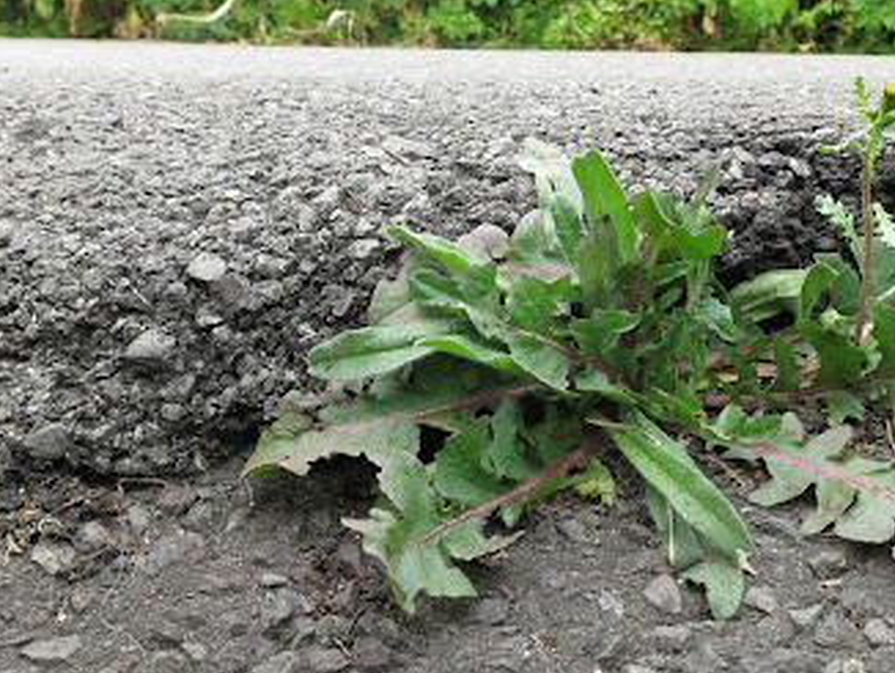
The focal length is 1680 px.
Q1. Checking: how far is the plant stem at <866, 237> from my camera right now? In cm, please. Round it.
A1. 46 centimeters

Q2. I'd like the distance from the camera to the plant rosette at <673, 374>. In cm, please. Round it.
A2. 46 centimeters

Q3. Please determine how far apart the plant stem at <866, 237> and the serrated leaf at <874, 495> are. In cm, please. Round it.
A3. 7 centimeters

